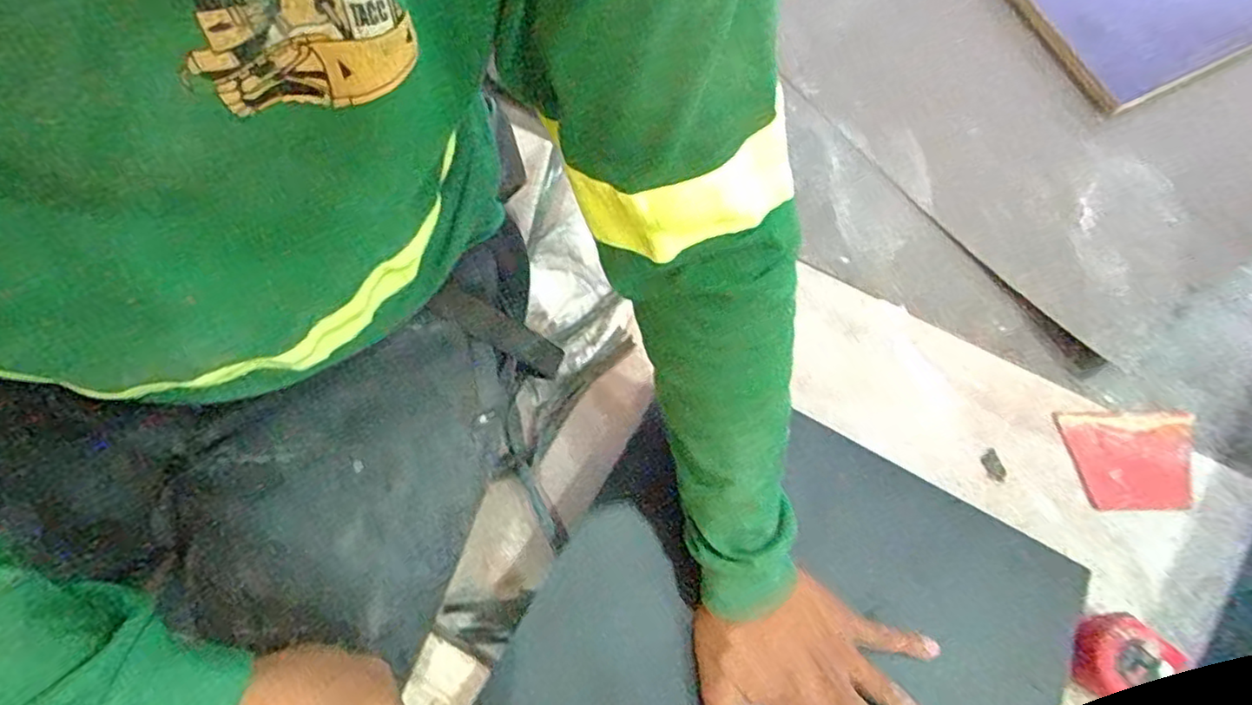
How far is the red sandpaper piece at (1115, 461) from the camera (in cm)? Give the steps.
Opposite edges: (1053, 420), (1192, 420)
Actual size ≈ 12.5 cm
Size in the image = 1192 − 1053 = 139 px
Focal length ≈ 660 px
Distance from the camera = focal length × actual size ÷ size in the image = 660 × 12.5 ÷ 139 = 59.4 cm
